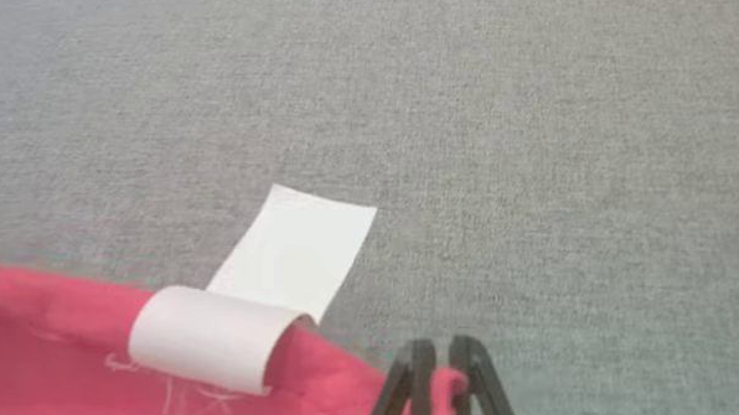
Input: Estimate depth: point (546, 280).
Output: 16.3 cm.
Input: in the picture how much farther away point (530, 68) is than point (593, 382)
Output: 8.2 cm.
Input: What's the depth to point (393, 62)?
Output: 23.5 cm.
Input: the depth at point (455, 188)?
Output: 18.8 cm.
